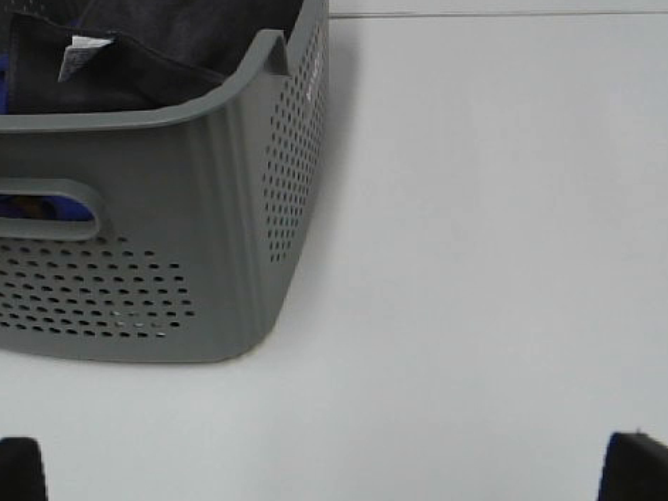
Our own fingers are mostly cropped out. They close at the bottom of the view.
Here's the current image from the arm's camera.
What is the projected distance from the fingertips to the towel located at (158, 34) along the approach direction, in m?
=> About 0.425 m, forward only.
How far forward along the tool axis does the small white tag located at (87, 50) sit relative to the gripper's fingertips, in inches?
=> Close to 13.9 in.
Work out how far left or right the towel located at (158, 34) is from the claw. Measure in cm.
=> Maybe 10.9 cm to the left.
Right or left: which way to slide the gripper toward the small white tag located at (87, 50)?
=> Easy: left.
